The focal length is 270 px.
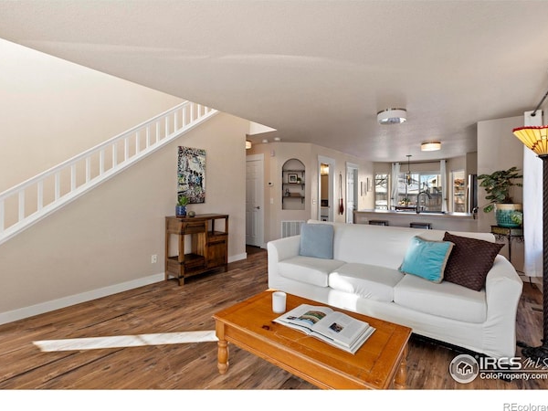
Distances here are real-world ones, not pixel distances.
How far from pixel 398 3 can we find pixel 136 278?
386cm

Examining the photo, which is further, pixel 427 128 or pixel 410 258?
pixel 427 128

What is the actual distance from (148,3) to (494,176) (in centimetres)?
444

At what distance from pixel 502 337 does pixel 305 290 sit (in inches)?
60.9

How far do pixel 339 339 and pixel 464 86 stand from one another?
2.91 meters

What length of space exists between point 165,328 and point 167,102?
132 inches

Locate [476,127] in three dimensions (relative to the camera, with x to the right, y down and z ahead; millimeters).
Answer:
(3335, -1289, 4573)

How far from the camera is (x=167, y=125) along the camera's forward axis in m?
3.84

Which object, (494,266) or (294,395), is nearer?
(294,395)

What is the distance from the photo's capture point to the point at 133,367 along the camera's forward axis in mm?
1904

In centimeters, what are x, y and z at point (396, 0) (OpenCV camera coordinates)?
(71, -119, 160)

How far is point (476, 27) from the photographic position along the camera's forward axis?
1.87 metres

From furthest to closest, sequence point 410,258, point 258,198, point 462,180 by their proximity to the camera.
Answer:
point 462,180 > point 258,198 > point 410,258

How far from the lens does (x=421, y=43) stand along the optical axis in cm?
207

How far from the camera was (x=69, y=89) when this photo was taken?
3.27 m

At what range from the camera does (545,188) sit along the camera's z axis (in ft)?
6.93

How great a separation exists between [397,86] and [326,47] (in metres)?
1.17

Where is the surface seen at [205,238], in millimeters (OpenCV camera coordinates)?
(-1025, 493, 4021)

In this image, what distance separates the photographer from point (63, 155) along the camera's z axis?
3.20 metres

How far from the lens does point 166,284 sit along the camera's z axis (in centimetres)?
370

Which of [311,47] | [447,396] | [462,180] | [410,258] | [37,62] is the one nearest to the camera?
[447,396]

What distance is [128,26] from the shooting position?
1.83 meters
